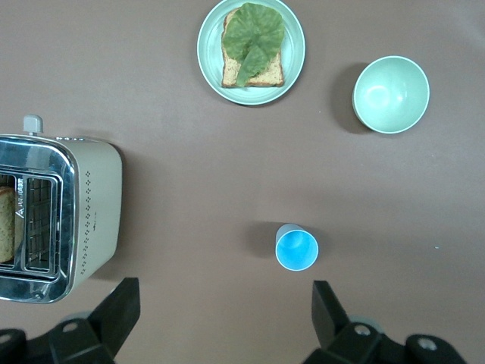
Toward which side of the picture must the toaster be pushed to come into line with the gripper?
Right
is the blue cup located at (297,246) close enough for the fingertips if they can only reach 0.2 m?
No
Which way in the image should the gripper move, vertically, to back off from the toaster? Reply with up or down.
Down
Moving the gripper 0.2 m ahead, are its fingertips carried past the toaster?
No
